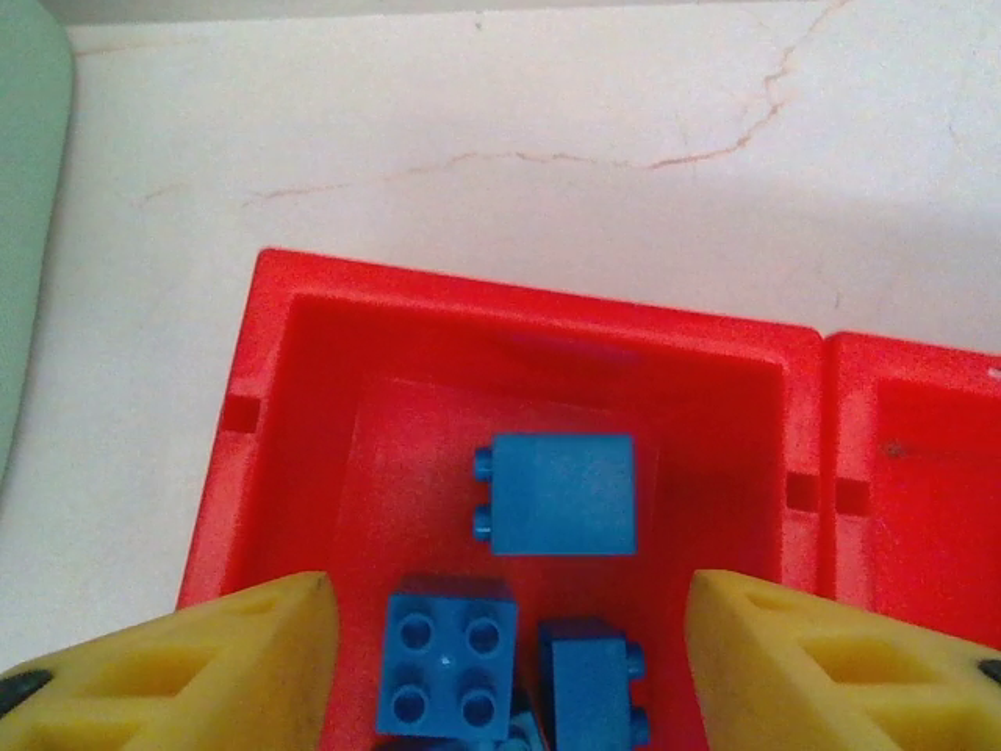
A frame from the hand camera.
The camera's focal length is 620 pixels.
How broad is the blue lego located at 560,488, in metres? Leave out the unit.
0.038
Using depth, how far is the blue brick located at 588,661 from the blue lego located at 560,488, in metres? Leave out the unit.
0.043
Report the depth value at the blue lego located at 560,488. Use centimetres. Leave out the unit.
16.1
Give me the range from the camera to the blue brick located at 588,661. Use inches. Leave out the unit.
6.0
